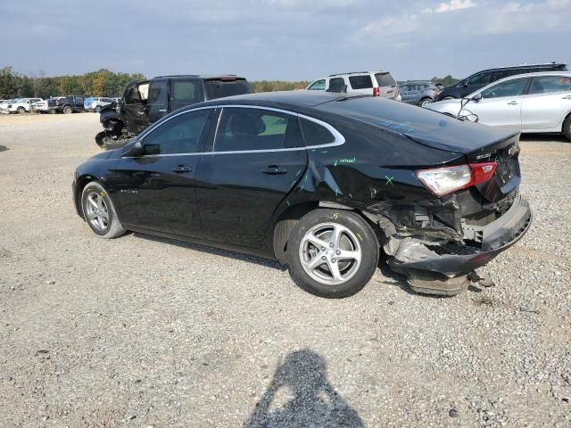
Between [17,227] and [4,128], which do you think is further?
[4,128]

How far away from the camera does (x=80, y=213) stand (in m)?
6.06

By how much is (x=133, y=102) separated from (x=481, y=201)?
10.3m

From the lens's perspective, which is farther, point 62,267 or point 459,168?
point 62,267

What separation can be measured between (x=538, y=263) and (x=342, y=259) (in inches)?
74.6

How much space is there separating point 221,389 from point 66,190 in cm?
692

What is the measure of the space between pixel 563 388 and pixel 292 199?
2.22m

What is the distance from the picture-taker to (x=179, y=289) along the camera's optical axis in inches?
172

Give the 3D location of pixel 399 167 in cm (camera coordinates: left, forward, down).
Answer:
(-80, 349, -33)

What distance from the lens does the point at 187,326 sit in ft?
12.1

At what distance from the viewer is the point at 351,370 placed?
305 cm

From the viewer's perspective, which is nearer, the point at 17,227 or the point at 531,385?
the point at 531,385

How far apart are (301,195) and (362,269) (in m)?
0.75

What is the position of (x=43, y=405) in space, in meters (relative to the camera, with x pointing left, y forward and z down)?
(1.42, 2.88, 1.12)

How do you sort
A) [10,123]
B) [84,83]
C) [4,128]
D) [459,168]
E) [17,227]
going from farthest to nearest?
1. [84,83]
2. [10,123]
3. [4,128]
4. [17,227]
5. [459,168]

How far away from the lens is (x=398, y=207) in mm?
3592

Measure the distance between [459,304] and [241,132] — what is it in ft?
7.70

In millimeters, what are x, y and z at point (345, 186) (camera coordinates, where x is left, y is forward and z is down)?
(-453, 3717, -205)

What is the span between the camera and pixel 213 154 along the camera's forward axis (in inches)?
178

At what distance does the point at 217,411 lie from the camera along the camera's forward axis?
2754 mm

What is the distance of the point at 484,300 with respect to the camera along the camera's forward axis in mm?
3818

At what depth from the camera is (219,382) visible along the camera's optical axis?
9.86 feet

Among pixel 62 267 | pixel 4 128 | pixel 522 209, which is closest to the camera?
pixel 522 209
